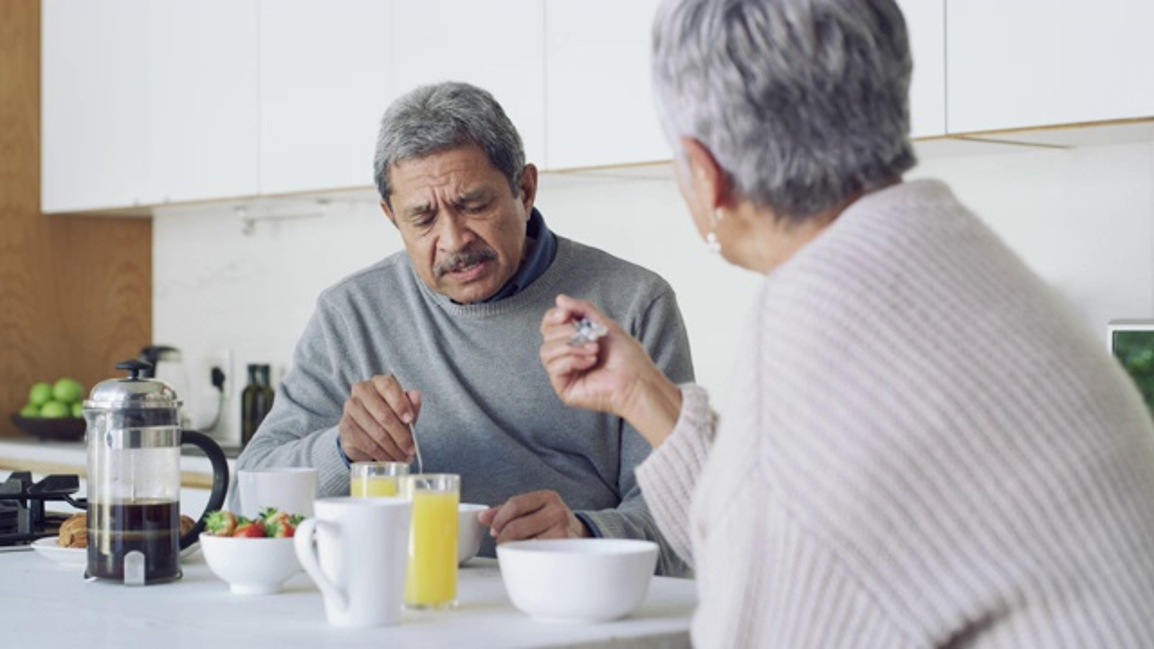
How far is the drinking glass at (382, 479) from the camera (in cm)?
182.6
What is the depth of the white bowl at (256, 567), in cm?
173.7
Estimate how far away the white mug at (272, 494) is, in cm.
201.0
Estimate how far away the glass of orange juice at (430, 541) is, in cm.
168.5
